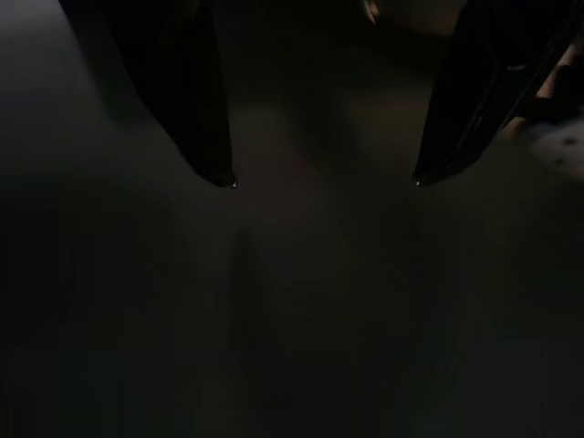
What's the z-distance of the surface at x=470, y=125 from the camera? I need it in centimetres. 7.7 centimeters, roughly.
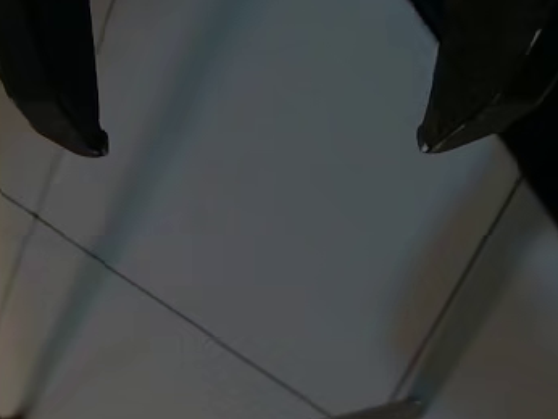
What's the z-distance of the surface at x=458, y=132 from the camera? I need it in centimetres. 10.9 centimeters, roughly.
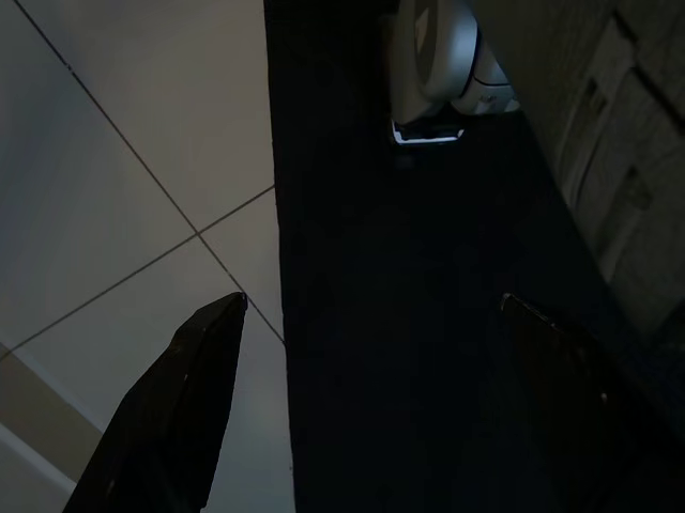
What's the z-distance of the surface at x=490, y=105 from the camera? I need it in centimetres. 30.4 centimeters, roughly.
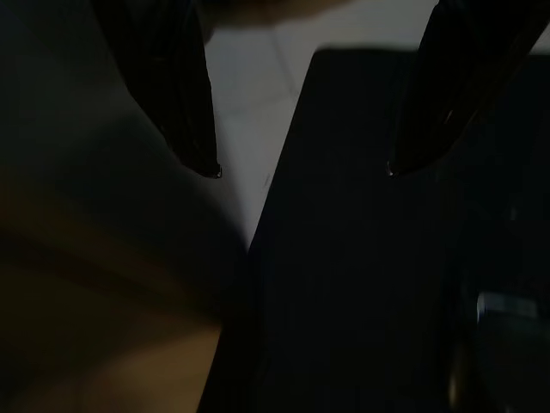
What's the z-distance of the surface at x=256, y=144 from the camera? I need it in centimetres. 84.2 centimeters, roughly.
